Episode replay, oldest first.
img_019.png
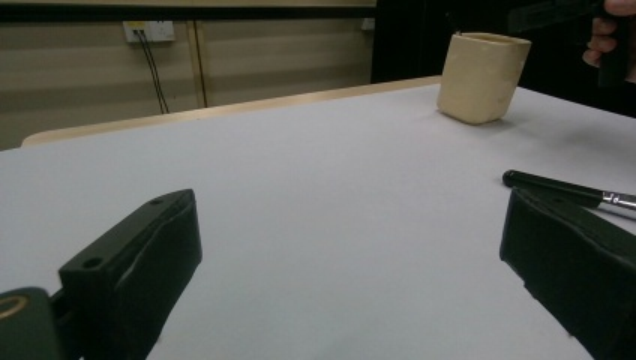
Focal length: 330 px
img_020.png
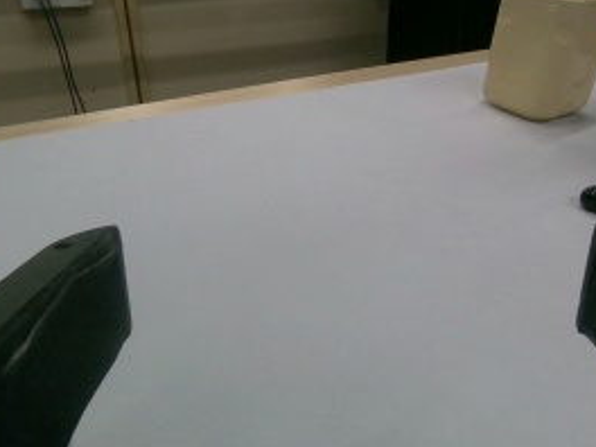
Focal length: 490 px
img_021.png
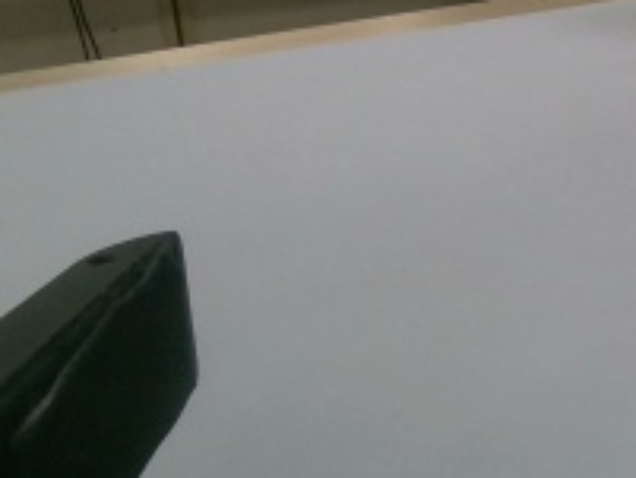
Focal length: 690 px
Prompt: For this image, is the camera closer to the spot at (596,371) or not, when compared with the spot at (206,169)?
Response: yes

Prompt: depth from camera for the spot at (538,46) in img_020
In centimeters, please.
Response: 41.8 centimeters

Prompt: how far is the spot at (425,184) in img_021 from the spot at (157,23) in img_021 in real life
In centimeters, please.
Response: 133.2 centimeters

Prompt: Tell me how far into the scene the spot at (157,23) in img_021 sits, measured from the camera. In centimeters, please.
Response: 152.0 centimeters

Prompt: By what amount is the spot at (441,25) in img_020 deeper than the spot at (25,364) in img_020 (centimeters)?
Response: 136.6 centimeters

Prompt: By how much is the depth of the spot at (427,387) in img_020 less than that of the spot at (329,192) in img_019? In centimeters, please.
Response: 9.3 centimeters

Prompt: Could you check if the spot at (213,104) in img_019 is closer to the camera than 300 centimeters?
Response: yes

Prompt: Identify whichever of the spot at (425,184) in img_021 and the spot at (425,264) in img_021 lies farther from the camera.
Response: the spot at (425,184) in img_021

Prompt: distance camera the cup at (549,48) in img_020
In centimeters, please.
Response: 41.2 centimeters

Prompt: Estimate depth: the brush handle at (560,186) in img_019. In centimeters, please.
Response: 30.0 centimeters

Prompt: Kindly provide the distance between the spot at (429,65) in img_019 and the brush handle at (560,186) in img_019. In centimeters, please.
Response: 127.9 centimeters

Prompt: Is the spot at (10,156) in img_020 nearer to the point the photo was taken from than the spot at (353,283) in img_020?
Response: no

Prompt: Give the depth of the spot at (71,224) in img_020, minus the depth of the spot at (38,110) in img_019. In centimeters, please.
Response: -87.3 centimeters

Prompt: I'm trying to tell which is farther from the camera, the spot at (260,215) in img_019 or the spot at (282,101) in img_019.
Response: the spot at (282,101) in img_019

